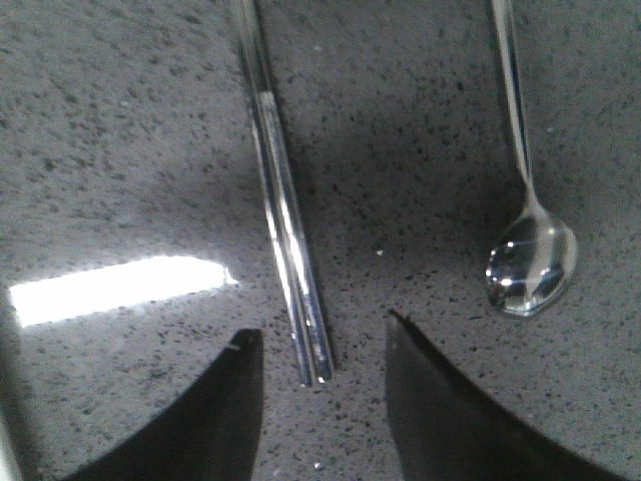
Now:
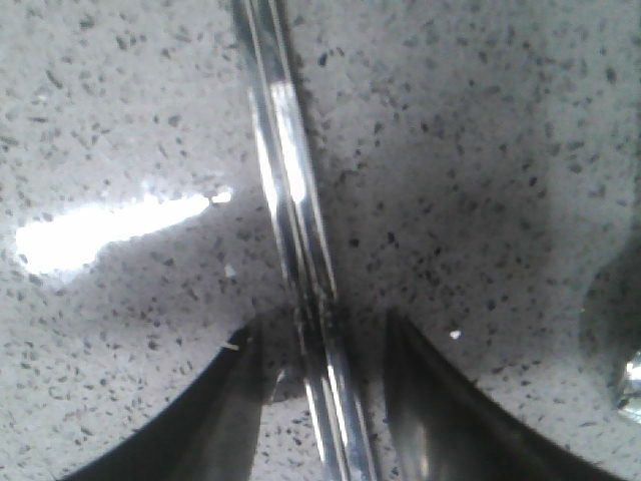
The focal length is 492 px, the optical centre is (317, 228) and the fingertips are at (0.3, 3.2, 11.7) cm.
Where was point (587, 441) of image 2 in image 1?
[476, 331]
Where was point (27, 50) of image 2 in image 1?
[117, 76]
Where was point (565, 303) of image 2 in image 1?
[449, 229]
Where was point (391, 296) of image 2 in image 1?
[336, 226]
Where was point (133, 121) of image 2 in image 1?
[177, 117]
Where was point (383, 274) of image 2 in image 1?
[330, 211]
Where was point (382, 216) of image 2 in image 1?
[328, 174]
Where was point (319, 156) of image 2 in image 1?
[289, 137]
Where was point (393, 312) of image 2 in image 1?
[338, 237]
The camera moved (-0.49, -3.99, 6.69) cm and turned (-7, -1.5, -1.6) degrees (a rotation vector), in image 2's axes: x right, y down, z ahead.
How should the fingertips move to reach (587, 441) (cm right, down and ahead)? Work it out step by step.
Match in image 1: (476, 331)
Lens distortion: small
With the camera's turn undone = (476, 331) rotated by (7, 1.5, 1.6) degrees = (485, 275)
Disparity in y = 275 - 441 = -166 px
Pixels from centre = 275 - 228 = 47 px
Depth = (focal length * move down - pixels from centre * move ahead) / disparity = (492 * (-3.99) - 47 * 6.69) / (-166) = (-1963.08 - 314.43) / (-166) = -2277.51 / (-166) = 13.7 cm
Right of the camera = (x - centre x) * depth / focal length = (587 - 317) * 13.7 / 492 = 7.5 cm
Down from the camera = (y - centre y) * depth / focal length = (441 - 228) * 13.7 / 492 = 5.9 cm
Offset = (right, down, depth) - fingertips = (7.5, 5.9, 13.7) - (0.3, 3.2, 11.7) = (7.2, 2.7, 2.0) cm
Is that point where the fingertips would close? no
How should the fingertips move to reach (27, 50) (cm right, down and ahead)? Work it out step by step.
Match in image 1: (117, 76)
Lens distortion: small
With the camera's turn undone = (117, 76) rotated by (7, 1.5, 1.6) degrees = (128, 4)
Disparity in x = 128 - 27 = 101 px
Pixels from centre = 128 - 317 = -189 px
Depth = (focal length * move right - pixels from centre * move ahead) / disparity = (492 * (-0.49) - (-189) * 6.69) / 101 = (-241.08 - (-1264.41)) / 101 = 1023.33 / 101 = 10.1 cm
Right of the camera = (x - centre x) * depth / focal length = (27 - 317) * 10.1 / 492 = -6.0 cm
Down from the camera = (y - centre y) * depth / focal length = (50 - 228) * 10.1 / 492 = -3.7 cm
Offset = (right, down, depth) - fingertips = (-6.0, -3.7, 10.1) - (0.3, 3.2, 11.7) = (-6.3, -6.9, -1.6) cm
Is that point where the fingertips would close? no
